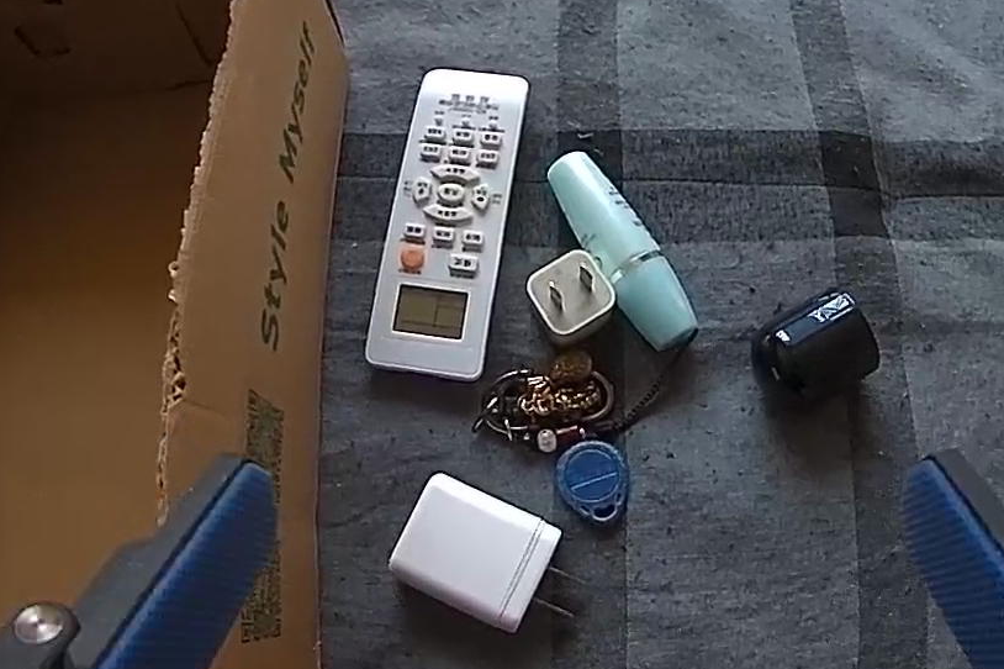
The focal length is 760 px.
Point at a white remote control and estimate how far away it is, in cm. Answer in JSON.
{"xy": [448, 216], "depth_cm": 29.9}
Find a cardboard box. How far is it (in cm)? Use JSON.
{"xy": [70, 233], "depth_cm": 30.2}
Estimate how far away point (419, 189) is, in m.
0.302
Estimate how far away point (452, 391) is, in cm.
28.6
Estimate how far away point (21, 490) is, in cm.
25.2
